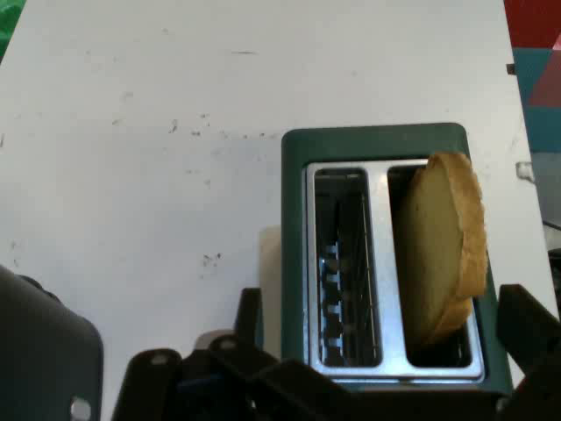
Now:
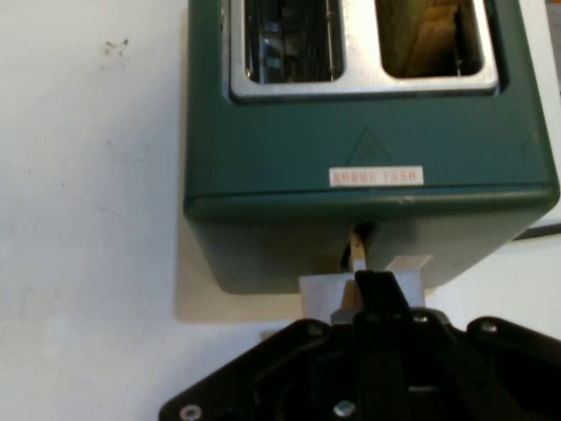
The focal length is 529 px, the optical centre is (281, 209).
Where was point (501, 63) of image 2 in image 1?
[485, 358]
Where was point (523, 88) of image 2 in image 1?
[499, 377]
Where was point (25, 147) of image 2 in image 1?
[143, 340]
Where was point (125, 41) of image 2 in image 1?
[218, 255]
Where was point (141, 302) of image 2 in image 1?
out of view
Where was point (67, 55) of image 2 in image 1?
[176, 265]
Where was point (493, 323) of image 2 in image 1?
out of view
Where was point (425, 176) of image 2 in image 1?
out of view
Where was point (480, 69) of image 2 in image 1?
[471, 362]
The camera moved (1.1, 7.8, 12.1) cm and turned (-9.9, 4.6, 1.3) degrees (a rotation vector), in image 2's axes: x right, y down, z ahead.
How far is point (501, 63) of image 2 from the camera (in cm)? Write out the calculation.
Same point in image 1: (485, 358)
Lens distortion: small
With the camera's turn undone = (485, 358) rotated by (9.9, -4.6, -1.3) degrees = (434, 256)
Disparity in y = 256 - 63 = 193 px
Pixels from centre = 256 - 209 = 47 px
Depth = (focal length * move down - pixels from centre * move ahead) / disparity = (529 * 7.8 - 47 * 12.1) / 193 = (4126.2 - 568.7) / 193 = 3557.5 / 193 = 18.4 cm
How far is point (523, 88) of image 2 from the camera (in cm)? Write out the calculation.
Same point in image 1: (499, 377)
Lens distortion: small
With the camera's turn undone = (499, 377) rotated by (9.9, -4.6, -1.3) degrees = (446, 273)
Disparity in y = 273 - 88 = 185 px
Pixels from centre = 273 - 209 = 64 px
Depth = (focal length * move down - pixels from centre * move ahead) / disparity = (529 * 7.8 - 64 * 12.1) / 185 = (4126.2 - 774.4) / 185 = 3351.8 / 185 = 18.1 cm
